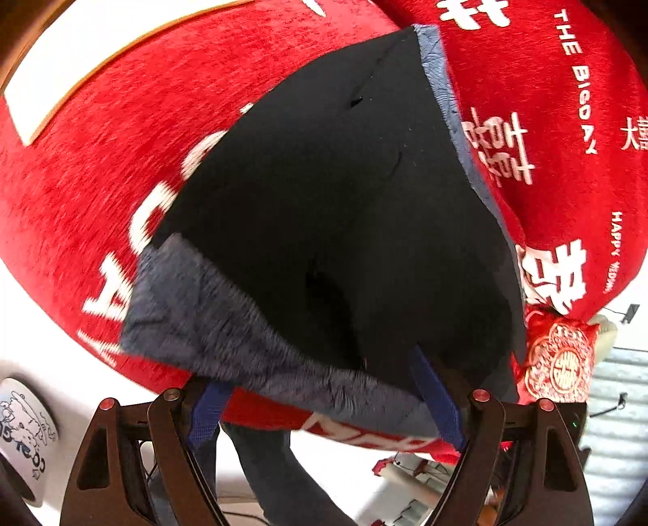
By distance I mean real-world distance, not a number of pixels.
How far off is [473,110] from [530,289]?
0.592 m

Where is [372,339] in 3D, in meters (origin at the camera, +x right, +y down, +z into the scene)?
(0.032, 0.042, 0.162)

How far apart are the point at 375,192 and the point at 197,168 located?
0.354 feet

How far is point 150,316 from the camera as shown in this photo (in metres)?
0.070

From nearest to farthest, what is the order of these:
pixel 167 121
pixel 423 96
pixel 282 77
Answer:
pixel 167 121
pixel 282 77
pixel 423 96

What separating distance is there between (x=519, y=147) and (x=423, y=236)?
0.364 m

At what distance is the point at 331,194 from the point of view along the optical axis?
0.420 feet

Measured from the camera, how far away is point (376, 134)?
0.148 m

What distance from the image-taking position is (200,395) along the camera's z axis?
0.252 feet

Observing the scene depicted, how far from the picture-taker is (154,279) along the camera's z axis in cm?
7.2

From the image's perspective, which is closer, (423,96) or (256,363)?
(256,363)

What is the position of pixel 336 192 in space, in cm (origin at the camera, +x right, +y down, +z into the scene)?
(0.6, -4.6, 13.0)

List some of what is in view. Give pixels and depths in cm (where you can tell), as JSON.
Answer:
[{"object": "red blanket", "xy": [101, 162]}, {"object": "band", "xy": [211, 324]}, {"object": "white printed mug", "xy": [24, 429]}, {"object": "pants", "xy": [344, 211], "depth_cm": 13.6}]

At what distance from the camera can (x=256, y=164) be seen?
101 millimetres

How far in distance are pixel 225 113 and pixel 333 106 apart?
62mm

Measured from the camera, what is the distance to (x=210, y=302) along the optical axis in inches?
3.39

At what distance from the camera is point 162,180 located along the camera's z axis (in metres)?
0.087

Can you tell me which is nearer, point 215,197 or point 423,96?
point 215,197
